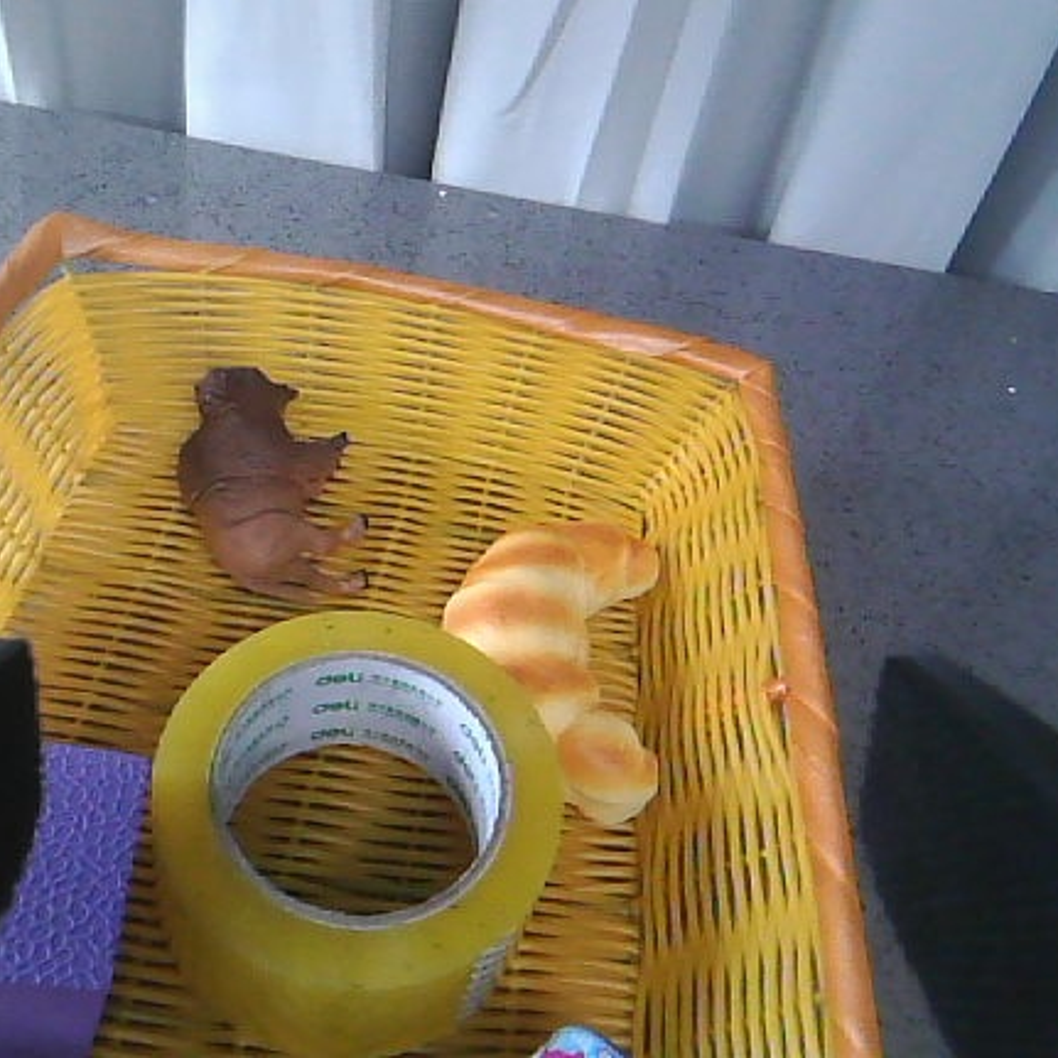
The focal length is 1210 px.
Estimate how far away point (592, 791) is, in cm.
36.9
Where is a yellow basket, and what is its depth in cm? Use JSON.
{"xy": [11, 506], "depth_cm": 40.3}
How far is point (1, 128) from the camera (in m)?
0.61
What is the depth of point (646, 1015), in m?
0.34
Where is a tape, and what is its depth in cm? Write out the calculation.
Pixel: (322, 983)
Edge pixels: (155, 834), (558, 834)
Size in pixels = 558 − 155 = 403 px
Physical size ≈ 10.5 cm
Distance = focal length × physical size ÷ size in pixels = 1210 × 10.5 ÷ 403 = 31.5 cm
